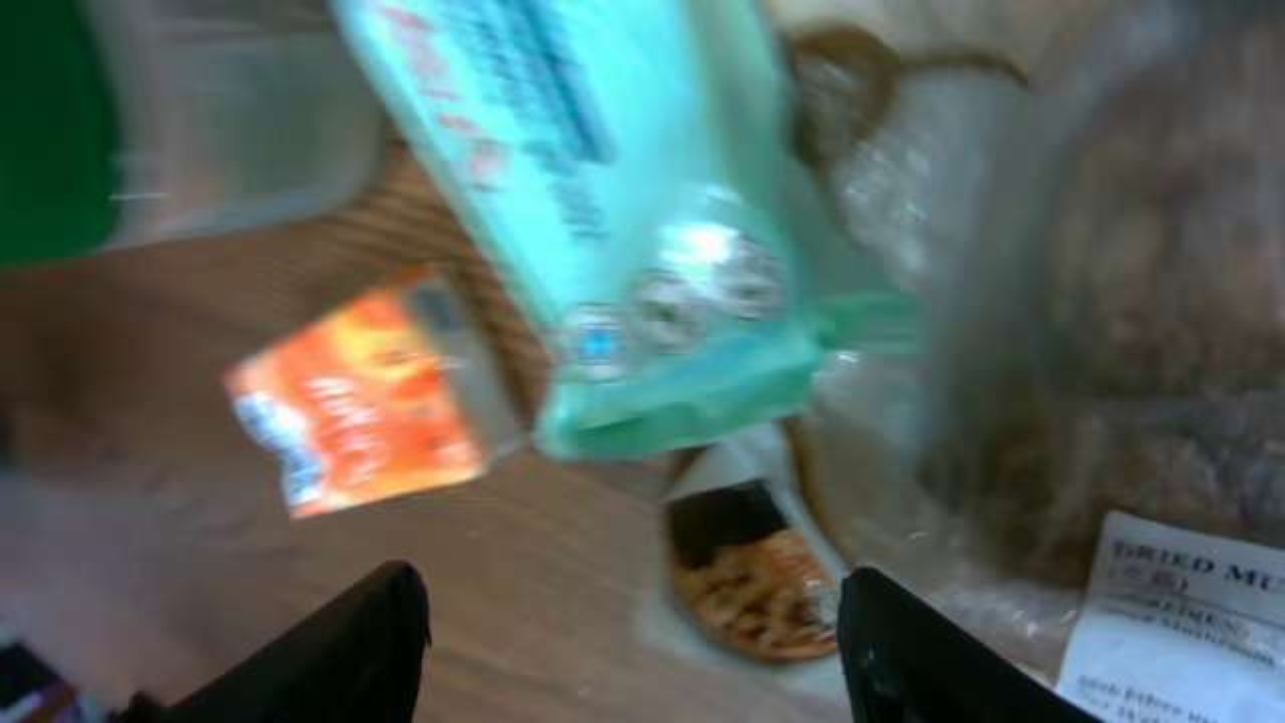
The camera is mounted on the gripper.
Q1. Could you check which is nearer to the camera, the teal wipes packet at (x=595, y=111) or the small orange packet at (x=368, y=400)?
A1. teal wipes packet

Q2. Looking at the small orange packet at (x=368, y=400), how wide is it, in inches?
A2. 1.9

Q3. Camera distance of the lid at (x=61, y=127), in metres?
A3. 0.101

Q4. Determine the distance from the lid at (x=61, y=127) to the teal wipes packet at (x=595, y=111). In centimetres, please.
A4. 8.3

